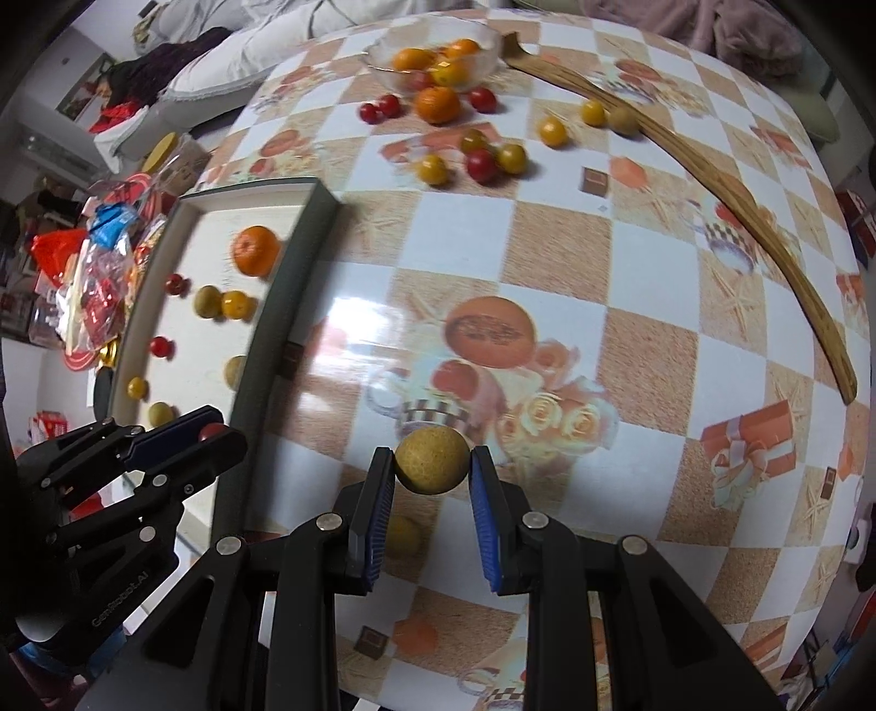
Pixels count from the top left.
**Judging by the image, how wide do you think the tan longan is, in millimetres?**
Approx. 25 mm

